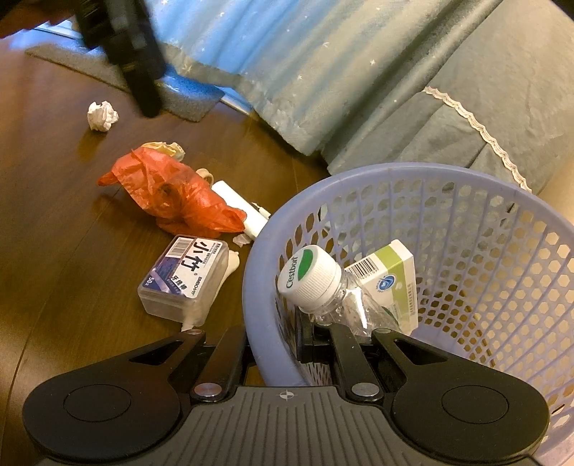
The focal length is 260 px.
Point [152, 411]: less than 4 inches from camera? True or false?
true
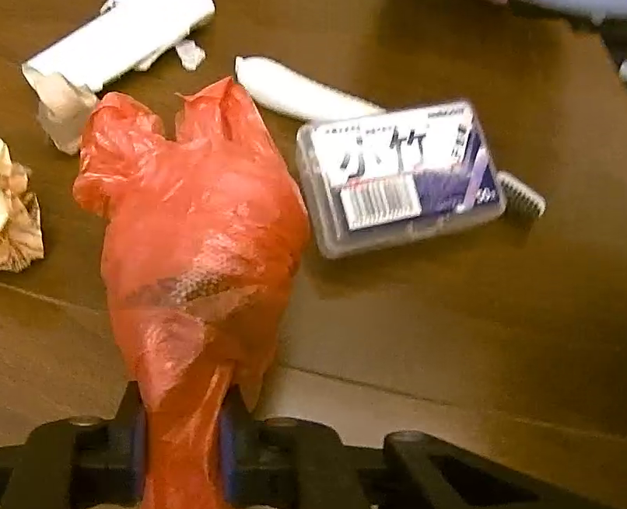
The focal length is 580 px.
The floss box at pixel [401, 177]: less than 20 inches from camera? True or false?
true
